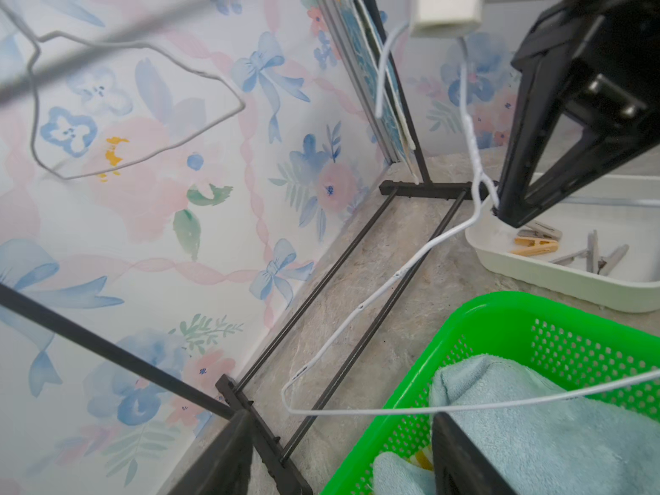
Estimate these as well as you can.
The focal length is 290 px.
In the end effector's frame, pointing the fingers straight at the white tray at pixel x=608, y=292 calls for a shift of 0.287 m right and 0.084 m down.
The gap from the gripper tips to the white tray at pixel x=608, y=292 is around 0.362 m.
